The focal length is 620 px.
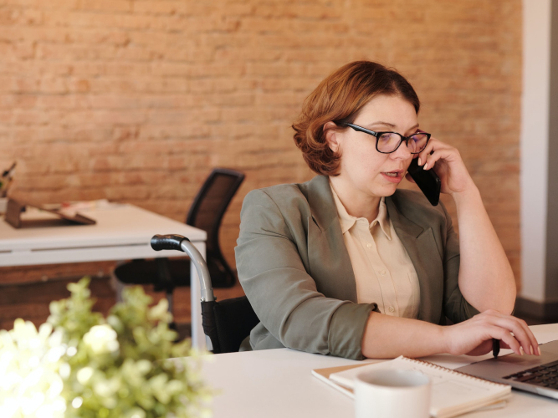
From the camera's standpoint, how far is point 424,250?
143 cm

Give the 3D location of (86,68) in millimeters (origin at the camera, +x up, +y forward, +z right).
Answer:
(810, 3530, -1106)

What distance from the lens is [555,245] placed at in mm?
3950

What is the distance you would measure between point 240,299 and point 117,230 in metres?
1.22

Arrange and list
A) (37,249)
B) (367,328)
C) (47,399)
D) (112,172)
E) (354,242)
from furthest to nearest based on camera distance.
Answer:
(112,172)
(37,249)
(354,242)
(367,328)
(47,399)

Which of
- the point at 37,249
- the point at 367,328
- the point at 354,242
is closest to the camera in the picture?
the point at 367,328

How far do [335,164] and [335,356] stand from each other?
1.79 ft

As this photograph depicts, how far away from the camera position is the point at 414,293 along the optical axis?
4.57 ft

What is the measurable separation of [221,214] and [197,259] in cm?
182

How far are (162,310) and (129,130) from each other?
10.9 feet

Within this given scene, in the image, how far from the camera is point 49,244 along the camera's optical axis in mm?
2225

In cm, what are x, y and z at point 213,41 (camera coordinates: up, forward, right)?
(102, 372, -40)

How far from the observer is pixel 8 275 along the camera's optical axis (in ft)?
11.6

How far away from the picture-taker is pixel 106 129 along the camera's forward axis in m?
3.59

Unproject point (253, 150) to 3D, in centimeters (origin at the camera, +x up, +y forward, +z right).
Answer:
(37, 386, -16)

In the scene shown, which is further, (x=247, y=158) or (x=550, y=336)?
(x=247, y=158)

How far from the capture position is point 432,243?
1446 millimetres

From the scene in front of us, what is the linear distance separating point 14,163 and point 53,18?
2.78 feet

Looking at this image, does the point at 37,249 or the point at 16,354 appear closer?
the point at 16,354

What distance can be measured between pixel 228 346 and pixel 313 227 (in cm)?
31

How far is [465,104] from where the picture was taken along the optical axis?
13.7ft

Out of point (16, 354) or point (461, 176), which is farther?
point (461, 176)

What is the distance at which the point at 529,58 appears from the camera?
4012mm
